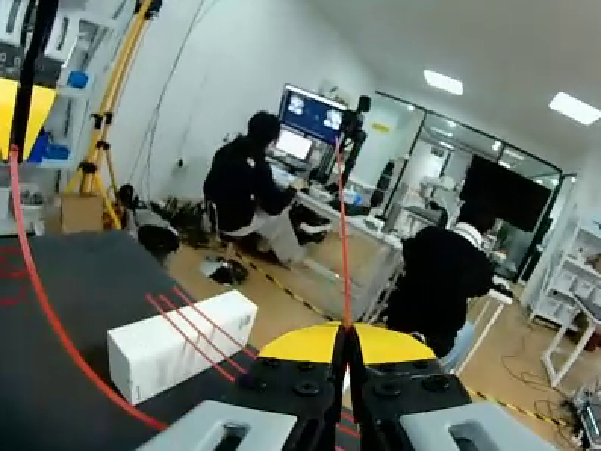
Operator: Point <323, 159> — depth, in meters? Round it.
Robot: Roughly 3.35 meters from the viewpoint.
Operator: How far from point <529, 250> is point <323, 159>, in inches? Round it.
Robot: That's roughly 164 inches.
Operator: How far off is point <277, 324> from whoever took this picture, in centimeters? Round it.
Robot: It's roughly 200 centimeters from the lens.
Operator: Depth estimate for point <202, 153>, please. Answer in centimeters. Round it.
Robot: The camera is 310 centimeters from point <202, 153>.
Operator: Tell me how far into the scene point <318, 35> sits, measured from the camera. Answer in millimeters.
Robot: I'd say 3605 millimeters.
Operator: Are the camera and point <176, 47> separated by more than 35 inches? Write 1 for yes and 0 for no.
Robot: 1
